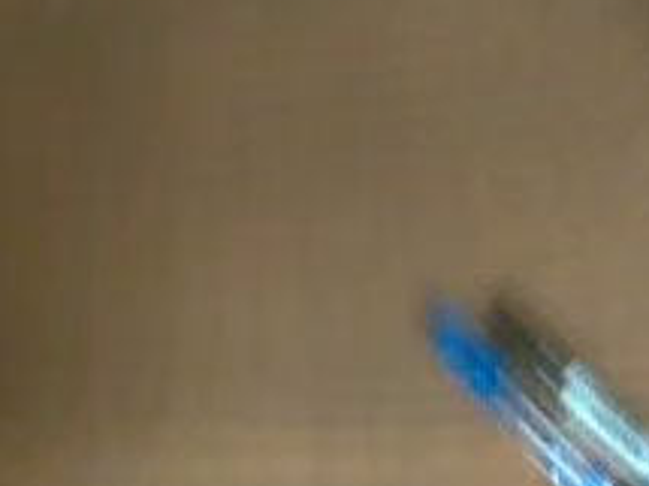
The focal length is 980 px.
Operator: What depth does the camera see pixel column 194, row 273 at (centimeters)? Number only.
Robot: 53.6
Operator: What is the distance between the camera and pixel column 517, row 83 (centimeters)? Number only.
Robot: 49.7
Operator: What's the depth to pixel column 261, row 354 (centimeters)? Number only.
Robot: 52.0
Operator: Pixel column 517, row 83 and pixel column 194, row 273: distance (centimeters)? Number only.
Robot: 19.7
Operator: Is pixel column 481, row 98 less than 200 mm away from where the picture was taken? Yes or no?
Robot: No.
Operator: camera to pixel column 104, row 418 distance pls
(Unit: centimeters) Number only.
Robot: 54.2
